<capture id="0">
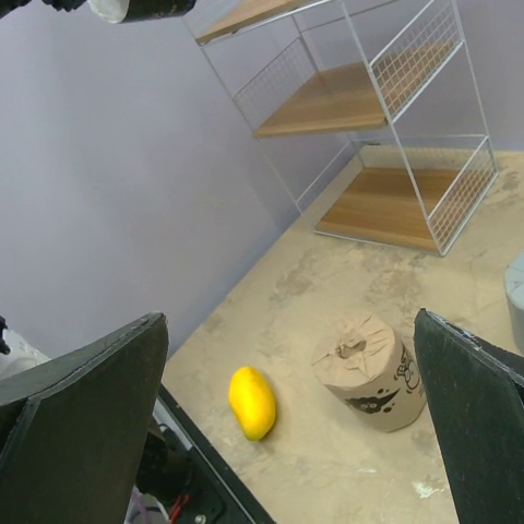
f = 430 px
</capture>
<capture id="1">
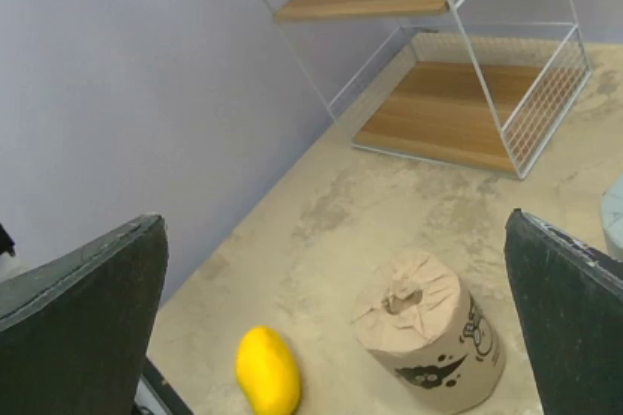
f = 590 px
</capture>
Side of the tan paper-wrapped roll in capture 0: right.
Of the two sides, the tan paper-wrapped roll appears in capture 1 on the right.
